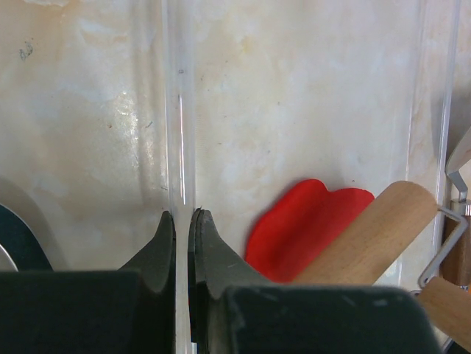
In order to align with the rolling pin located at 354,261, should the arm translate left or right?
For the rolling pin located at 354,261, it's right.
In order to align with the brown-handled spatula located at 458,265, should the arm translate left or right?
For the brown-handled spatula located at 458,265, it's right.
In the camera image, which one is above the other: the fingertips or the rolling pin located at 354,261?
In the camera image, the fingertips are above the rolling pin located at 354,261.
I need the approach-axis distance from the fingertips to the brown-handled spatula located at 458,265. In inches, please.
Something like 2.3 in.
